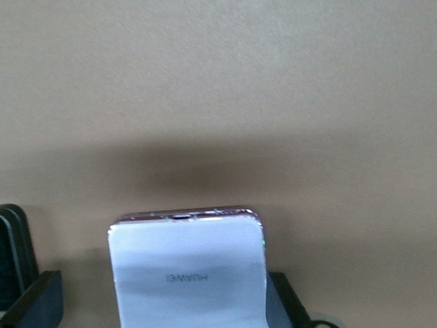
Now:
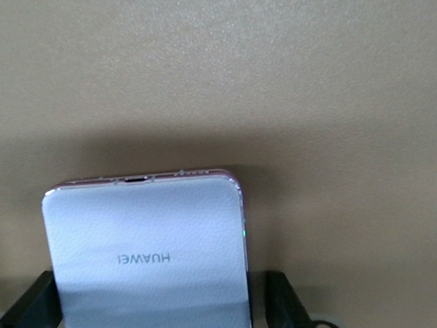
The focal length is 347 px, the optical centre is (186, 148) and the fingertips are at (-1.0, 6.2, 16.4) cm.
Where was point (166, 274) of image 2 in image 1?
[204, 290]
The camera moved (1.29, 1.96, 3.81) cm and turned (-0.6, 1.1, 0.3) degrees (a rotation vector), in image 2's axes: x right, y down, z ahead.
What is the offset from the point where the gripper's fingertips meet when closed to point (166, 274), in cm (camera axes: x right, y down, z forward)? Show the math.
In image 1: (204, 290)
Lens distortion: small
With the camera's turn undone = (204, 290) rotated by (0.6, -1.1, -0.3) degrees = (198, 286)
Disparity in x = 198 − 166 = 32 px
Pixels from centre = 198 − 186 = 12 px
Depth = (focal length × move right − pixels from centre × move ahead) ÷ disparity = (347 × 1.29 − 12 × 3.81) ÷ 32 = (447.63 − 45.72) ÷ 32 = 401.91 ÷ 32 = 12.6 cm
Right of the camera = (x − centre x) × depth ÷ focal length = (166 − 186) × 12.6 ÷ 347 = -0.7 cm
Down from the camera = (y − centre y) × depth ÷ focal length = (274 − 148) × 12.6 ÷ 347 = 4.6 cm
Offset = (right, down, depth) − fingertips = (-0.7, 4.6, 12.6) − (-1.0, 6.2, 16.4) = (0.3, -1.6, -3.8) cm
Between the fingers? no
